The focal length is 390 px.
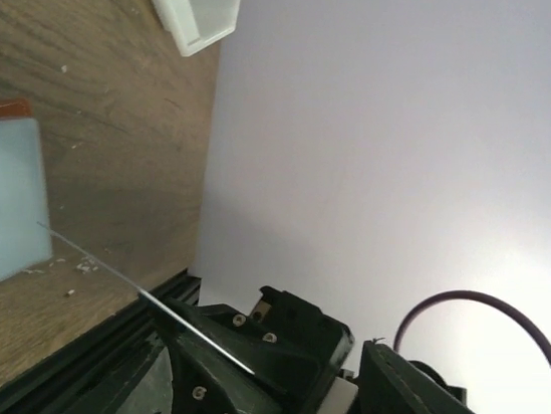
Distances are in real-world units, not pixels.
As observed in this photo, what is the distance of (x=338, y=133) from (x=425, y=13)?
10.44 inches

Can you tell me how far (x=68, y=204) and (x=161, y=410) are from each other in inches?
10.86

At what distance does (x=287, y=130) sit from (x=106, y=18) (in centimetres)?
46.1

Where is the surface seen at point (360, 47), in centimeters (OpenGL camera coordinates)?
(15.9, 29.7, -75.0)

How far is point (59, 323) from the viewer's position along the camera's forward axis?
0.318m

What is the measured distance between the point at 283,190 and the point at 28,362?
21.49 inches

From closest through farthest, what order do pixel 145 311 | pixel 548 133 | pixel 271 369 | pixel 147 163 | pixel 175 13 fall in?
pixel 271 369 → pixel 175 13 → pixel 147 163 → pixel 145 311 → pixel 548 133

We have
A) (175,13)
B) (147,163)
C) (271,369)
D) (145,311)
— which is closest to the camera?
(271,369)

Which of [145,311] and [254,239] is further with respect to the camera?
[254,239]

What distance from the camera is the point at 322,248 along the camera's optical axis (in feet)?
2.509

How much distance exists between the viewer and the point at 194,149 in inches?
25.14

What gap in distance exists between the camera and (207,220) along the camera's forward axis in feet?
2.560

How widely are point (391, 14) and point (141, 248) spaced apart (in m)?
0.619

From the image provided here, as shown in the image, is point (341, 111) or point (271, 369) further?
point (341, 111)

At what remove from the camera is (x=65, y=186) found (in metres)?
0.305

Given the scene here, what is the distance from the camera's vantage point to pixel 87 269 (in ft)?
1.160

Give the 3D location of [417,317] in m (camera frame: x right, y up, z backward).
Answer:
(0.258, -0.201, -0.716)

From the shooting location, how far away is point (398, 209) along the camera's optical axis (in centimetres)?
74.5

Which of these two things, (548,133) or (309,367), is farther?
(548,133)

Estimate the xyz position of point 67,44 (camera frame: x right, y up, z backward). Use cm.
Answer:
(-15.3, 11.9, -28.7)

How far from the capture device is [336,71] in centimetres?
75.5

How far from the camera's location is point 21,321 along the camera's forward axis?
10.66 inches

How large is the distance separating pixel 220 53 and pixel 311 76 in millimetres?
182
